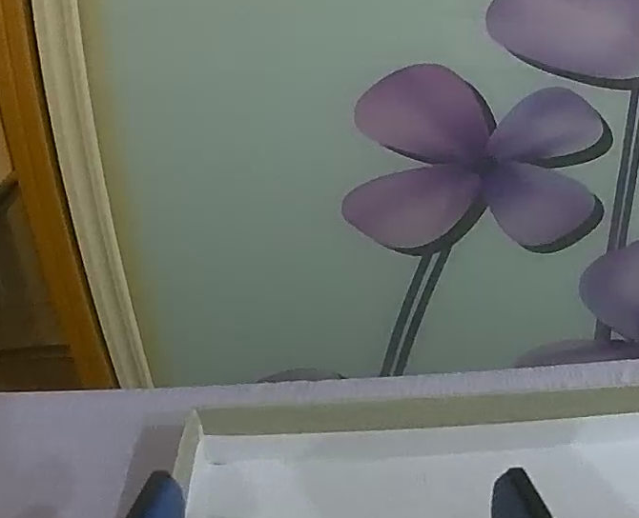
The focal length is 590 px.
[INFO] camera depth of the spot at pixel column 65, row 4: 0.434 meters
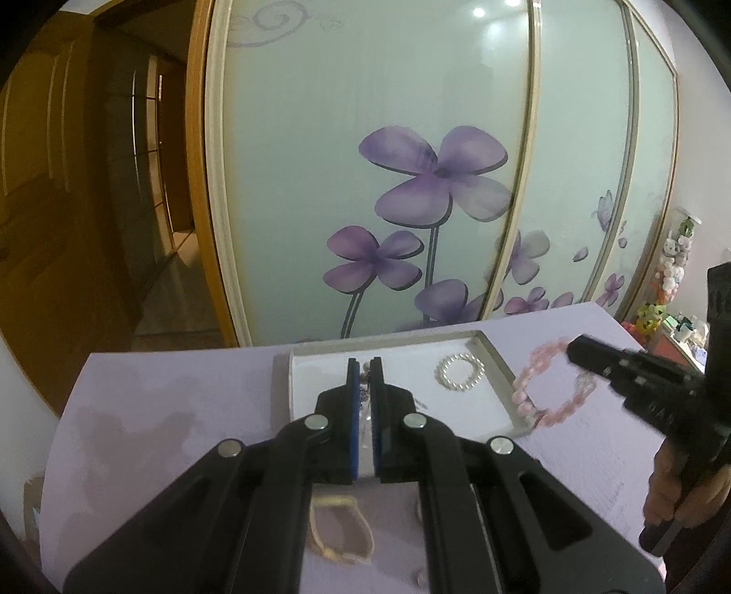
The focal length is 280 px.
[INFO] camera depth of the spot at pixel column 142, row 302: 1.567 meters
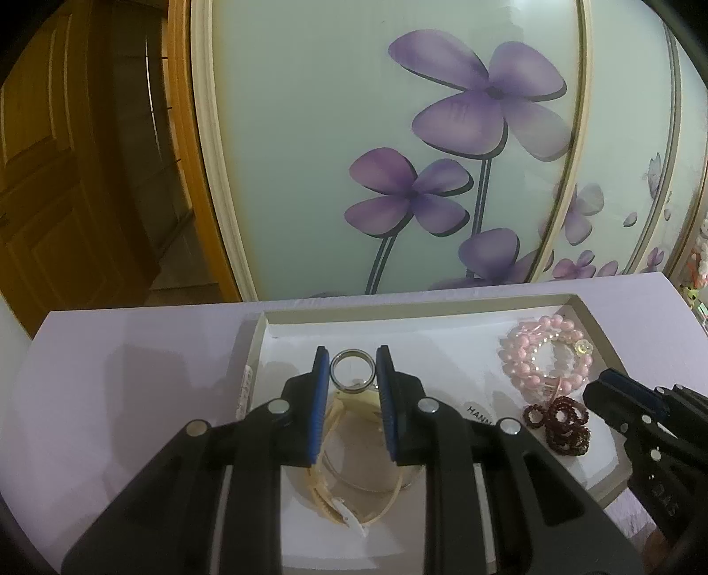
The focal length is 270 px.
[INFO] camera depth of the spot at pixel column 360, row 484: 0.126 meters
